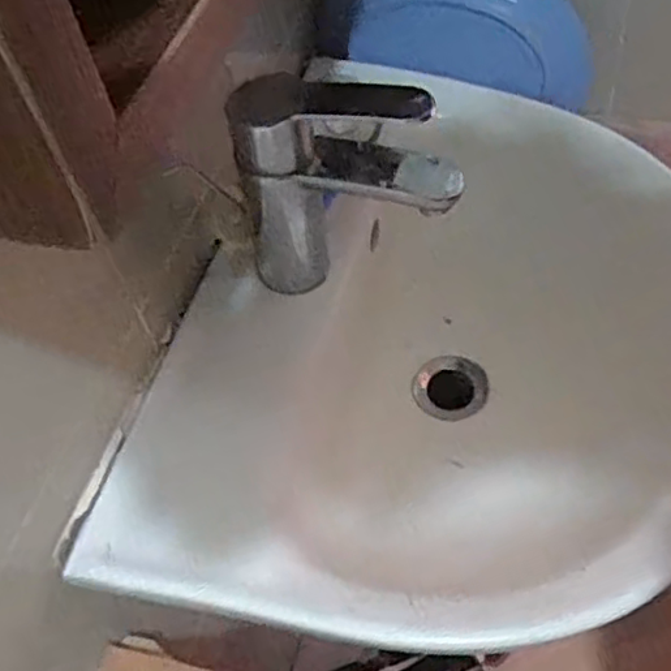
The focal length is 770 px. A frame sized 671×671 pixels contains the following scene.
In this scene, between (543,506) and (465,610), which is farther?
(543,506)

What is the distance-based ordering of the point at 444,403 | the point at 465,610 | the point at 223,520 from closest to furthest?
the point at 465,610 → the point at 223,520 → the point at 444,403

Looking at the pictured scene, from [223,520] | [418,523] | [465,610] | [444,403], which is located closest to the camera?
[465,610]

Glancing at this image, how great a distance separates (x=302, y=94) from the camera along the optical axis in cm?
42.2

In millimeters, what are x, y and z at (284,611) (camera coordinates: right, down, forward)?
(-25, 143, 423)

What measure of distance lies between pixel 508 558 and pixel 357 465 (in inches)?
5.61

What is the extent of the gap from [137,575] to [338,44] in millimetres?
464

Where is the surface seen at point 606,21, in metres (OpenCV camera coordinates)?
(0.246, -0.285, 0.659)

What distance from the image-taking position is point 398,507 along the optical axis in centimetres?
56.6

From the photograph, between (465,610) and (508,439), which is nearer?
(465,610)

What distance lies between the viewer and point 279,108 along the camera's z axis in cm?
42.2

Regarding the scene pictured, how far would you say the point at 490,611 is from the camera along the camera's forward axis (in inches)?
16.90

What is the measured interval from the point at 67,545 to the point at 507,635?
0.804 ft

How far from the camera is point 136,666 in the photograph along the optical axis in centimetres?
51.2

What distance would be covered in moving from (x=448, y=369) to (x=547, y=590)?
0.239 metres

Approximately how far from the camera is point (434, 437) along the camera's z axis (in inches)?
24.09

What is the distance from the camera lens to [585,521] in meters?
0.492

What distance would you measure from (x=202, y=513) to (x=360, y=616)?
123 mm

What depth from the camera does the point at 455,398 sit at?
0.636 m

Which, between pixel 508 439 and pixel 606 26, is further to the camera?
pixel 606 26

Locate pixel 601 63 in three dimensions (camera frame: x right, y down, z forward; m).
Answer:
(0.251, -0.257, 0.690)

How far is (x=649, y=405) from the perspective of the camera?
55.5 cm

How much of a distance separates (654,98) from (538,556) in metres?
0.468
